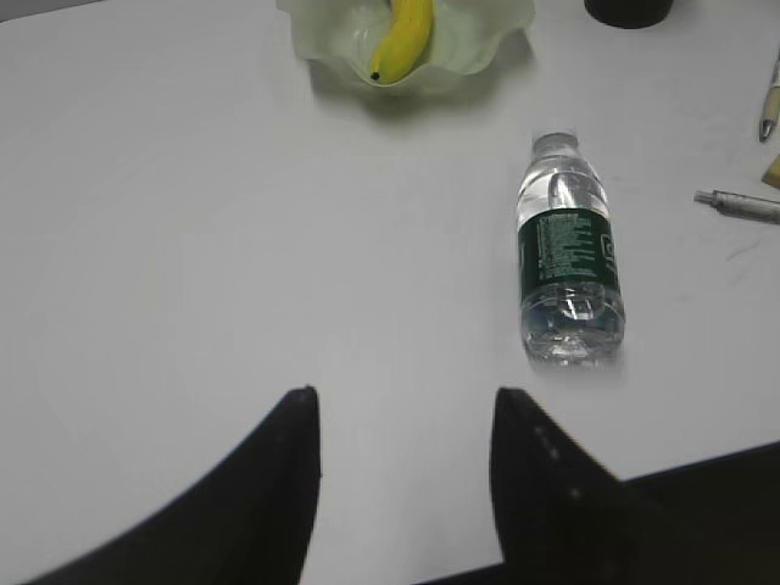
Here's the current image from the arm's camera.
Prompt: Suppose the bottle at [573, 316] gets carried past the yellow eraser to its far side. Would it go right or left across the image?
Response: Right.

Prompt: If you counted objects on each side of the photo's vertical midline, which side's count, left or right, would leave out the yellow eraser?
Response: Left.

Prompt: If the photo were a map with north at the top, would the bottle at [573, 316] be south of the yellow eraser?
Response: Yes.

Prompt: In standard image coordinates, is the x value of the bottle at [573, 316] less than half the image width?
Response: No.

